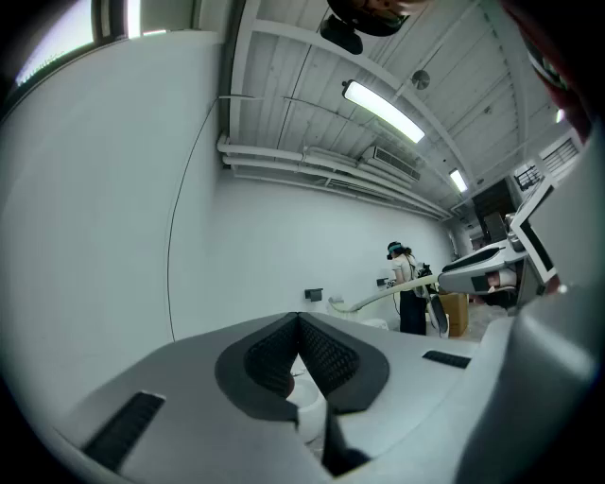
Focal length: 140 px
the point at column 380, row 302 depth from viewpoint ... 1.77 meters.
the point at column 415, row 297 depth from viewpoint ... 1.33 meters.
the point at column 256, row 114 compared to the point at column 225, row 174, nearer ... The point at column 256, row 114.
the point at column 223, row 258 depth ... 1.35 meters.
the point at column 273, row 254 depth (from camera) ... 1.54 meters.
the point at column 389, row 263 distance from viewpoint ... 2.10 meters.
